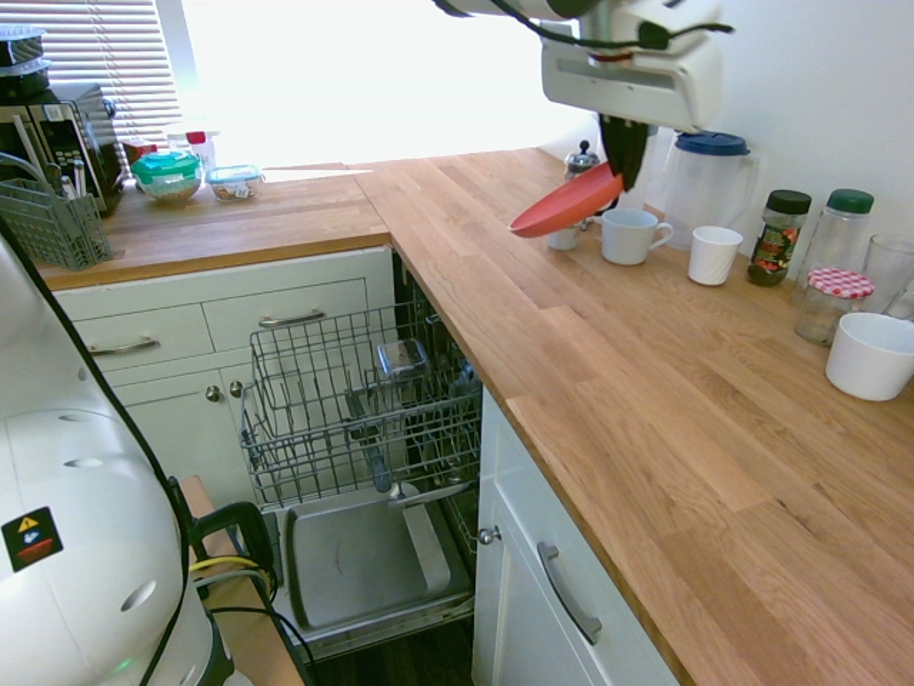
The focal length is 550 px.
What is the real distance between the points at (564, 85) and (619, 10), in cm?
12.4
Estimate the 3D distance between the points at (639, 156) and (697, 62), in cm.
14.4
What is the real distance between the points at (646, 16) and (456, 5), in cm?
16.7
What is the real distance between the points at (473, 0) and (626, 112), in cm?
19.5
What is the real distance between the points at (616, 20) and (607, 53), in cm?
4.0
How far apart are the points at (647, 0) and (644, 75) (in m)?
0.065
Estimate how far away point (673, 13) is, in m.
0.477
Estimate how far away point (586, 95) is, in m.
0.595
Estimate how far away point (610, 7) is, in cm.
48.9
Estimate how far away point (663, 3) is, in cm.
48.5
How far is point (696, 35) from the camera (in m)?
0.477
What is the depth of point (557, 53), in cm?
59.0
